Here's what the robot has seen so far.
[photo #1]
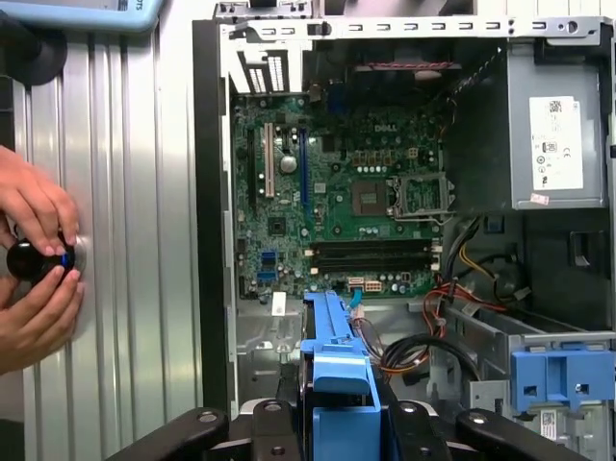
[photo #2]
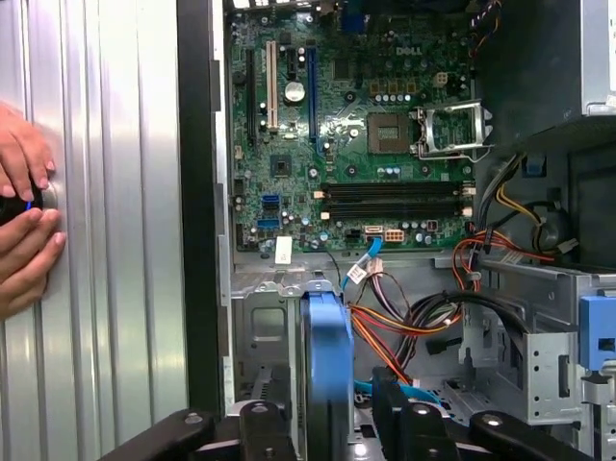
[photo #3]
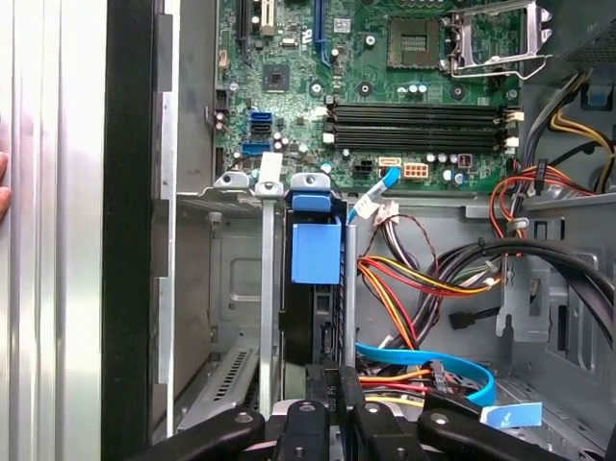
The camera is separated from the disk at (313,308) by 17.1 centimetres.
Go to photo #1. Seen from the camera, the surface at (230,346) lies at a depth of 30.4 centimetres.
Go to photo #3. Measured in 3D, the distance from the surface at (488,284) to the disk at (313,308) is 15.1 centimetres.
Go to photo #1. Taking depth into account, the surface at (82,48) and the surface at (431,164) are 45.0 centimetres apart.
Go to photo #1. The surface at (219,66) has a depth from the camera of 29.9 centimetres.
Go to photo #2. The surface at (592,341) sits 23.9 centimetres from the camera.
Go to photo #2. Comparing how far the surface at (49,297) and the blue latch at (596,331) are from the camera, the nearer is the blue latch at (596,331).
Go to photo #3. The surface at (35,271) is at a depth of 32.4 centimetres.
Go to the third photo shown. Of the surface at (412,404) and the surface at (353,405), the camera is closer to the surface at (353,405).
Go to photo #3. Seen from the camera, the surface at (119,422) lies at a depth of 15.0 centimetres.
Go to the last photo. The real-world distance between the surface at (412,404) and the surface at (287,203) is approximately 10.1 centimetres.
